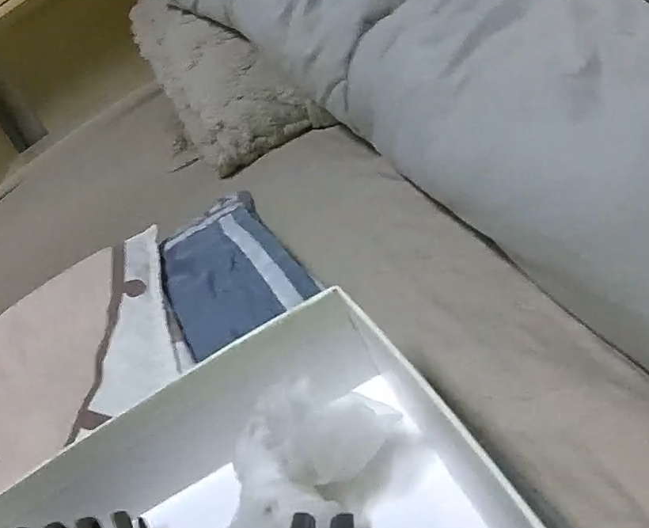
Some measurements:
Q1. Tell me how far into the scene the white bag located at 313,440 sits, measured from the camera. Report lengths in m.
A1. 0.201

Q2. What is the direct line distance between the box located at 170,407 and the fuzzy folded blanket located at 226,92? Report lengths in m.
A2. 0.435

Q3. So how far away from us is the grey duvet located at 629,69 in this picture? Report lengths in m.
A3. 0.214

